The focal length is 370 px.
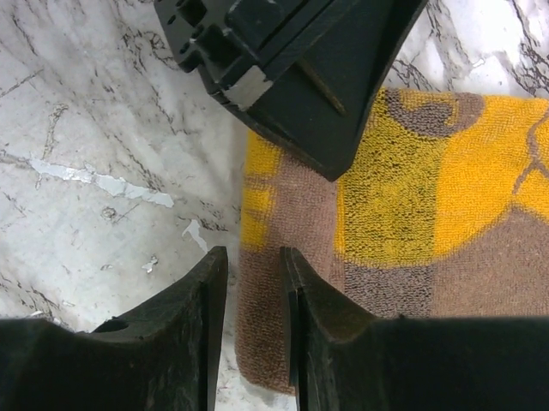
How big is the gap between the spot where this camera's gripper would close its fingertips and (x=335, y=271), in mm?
48

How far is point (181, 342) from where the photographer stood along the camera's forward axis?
71mm

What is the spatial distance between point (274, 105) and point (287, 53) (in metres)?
0.035

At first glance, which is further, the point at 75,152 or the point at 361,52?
the point at 75,152

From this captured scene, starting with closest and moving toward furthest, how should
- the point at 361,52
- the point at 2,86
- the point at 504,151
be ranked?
the point at 361,52, the point at 2,86, the point at 504,151

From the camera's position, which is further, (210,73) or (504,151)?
(504,151)

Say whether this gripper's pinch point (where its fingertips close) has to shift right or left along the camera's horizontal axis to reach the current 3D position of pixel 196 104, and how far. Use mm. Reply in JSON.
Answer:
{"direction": "left", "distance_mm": 27}

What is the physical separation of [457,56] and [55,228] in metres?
0.212

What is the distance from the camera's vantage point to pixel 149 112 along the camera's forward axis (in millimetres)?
166

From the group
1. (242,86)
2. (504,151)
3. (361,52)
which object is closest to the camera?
(242,86)

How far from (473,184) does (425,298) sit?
2.41 inches

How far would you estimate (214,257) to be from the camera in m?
0.128

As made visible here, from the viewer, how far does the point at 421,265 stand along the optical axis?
0.601 feet

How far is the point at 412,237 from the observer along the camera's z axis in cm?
18.0

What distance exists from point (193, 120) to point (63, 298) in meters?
0.101

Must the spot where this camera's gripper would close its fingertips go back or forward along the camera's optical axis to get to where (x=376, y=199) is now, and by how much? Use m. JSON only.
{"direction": "forward", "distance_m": 0.026}

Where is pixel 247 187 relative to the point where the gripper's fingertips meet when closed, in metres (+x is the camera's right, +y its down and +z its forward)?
(-0.004, -0.028, 0.017)

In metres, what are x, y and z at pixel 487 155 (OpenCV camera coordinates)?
(0.104, -0.025, 0.182)

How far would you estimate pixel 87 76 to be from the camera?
6.28 inches

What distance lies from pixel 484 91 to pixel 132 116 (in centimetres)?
17.7

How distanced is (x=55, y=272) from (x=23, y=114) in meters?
0.071

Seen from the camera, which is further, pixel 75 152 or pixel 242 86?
pixel 75 152

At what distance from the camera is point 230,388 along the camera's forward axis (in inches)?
7.43

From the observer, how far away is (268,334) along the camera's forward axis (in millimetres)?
169

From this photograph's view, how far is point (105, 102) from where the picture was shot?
162mm

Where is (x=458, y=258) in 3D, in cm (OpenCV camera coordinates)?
(9.2, 2.6, 18.6)

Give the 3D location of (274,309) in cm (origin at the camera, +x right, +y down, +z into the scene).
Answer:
(0.0, 4.7, 16.8)
